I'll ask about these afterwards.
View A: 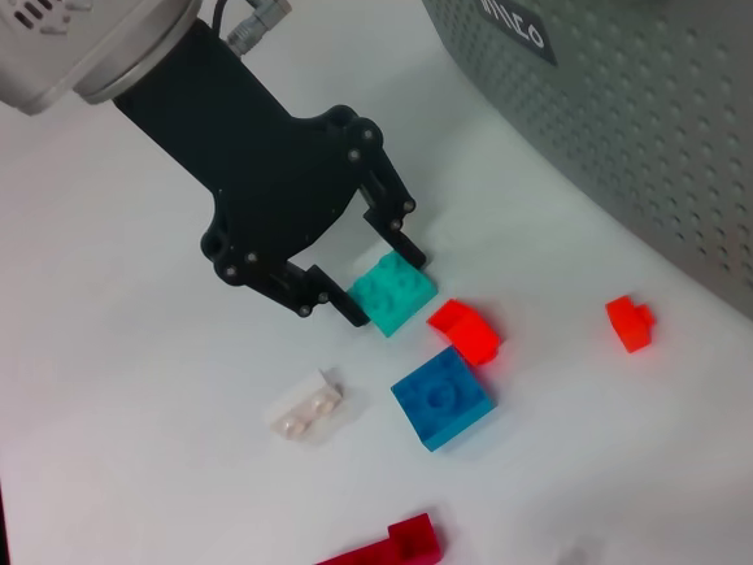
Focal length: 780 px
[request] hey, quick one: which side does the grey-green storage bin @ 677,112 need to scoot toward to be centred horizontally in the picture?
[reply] Left
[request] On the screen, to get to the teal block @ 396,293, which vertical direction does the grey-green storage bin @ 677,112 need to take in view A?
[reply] Down
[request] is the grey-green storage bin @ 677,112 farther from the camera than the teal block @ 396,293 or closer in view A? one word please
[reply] Closer
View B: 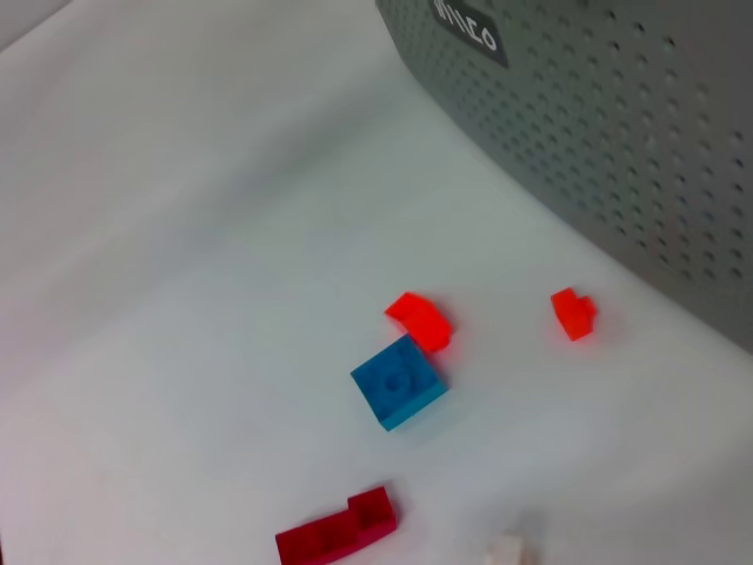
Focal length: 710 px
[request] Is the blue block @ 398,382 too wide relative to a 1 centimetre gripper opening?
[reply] Yep
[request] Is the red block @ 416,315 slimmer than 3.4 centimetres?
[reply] Yep
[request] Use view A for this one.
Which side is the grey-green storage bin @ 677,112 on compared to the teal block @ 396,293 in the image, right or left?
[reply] Right
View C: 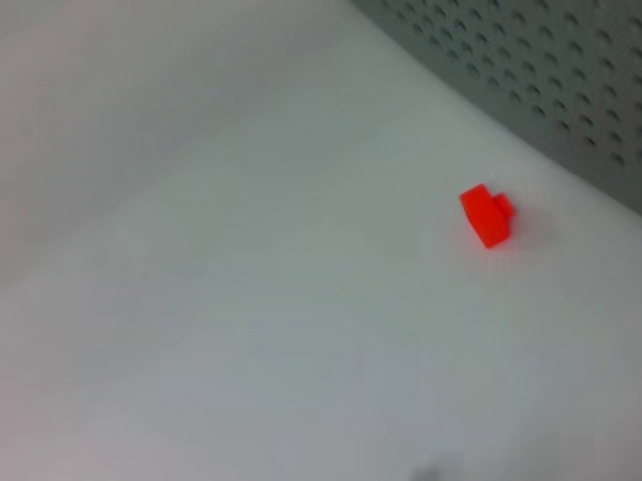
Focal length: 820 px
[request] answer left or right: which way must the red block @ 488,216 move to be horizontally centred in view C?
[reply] Left
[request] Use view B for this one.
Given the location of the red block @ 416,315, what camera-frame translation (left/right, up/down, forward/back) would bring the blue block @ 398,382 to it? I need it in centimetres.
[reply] Right 0.9 centimetres, then up 3.0 centimetres, then forward 0.9 centimetres
